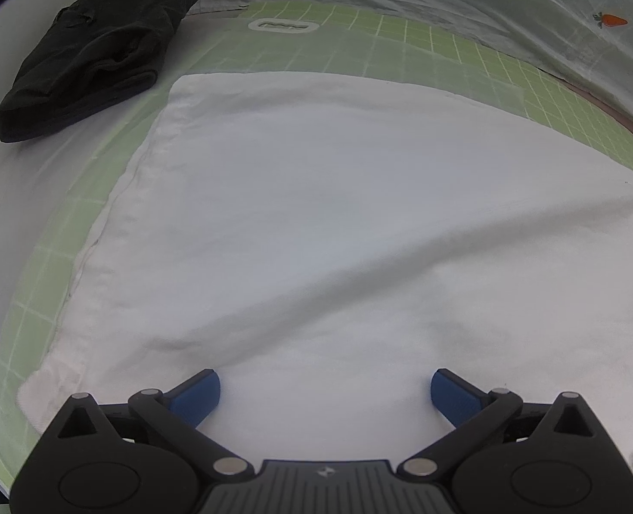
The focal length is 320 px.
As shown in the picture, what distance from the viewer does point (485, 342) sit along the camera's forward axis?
0.144 m

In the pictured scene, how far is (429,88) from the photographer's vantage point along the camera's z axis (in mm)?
267

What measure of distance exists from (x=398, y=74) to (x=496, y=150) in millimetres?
139

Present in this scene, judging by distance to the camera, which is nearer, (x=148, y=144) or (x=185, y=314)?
(x=185, y=314)

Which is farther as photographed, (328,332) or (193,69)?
(193,69)

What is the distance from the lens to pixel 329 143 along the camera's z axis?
215mm

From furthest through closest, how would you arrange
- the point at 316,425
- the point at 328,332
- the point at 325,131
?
the point at 325,131 > the point at 328,332 > the point at 316,425

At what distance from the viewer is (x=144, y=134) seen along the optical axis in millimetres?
238

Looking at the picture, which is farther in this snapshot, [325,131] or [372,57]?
[372,57]

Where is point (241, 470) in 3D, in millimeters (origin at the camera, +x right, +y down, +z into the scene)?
(-16, 44, 55)

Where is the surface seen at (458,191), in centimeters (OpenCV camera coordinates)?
(9.2, -4.5, 19.4)

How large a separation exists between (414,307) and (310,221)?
74mm

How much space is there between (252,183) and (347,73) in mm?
180

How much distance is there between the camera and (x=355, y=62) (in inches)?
11.84

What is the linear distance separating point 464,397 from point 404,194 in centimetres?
13.0

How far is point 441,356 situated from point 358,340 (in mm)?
42

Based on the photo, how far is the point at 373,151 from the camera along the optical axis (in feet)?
0.699

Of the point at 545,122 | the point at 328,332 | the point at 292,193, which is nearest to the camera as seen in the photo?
the point at 328,332

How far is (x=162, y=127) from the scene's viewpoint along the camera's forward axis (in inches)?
8.43

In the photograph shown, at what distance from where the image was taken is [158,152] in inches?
8.12

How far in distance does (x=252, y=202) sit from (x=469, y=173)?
0.486ft

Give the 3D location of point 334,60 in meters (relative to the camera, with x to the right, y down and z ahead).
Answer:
(0.018, -0.214, 0.301)

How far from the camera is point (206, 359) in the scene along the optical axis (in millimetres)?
143
